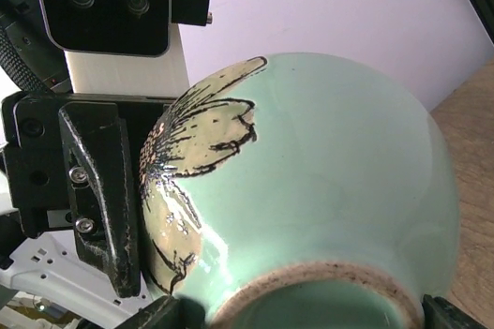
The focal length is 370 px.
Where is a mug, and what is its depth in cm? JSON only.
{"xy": [299, 195], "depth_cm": 8.3}
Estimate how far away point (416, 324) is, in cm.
8.3
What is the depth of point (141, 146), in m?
0.15
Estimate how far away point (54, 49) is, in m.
0.20
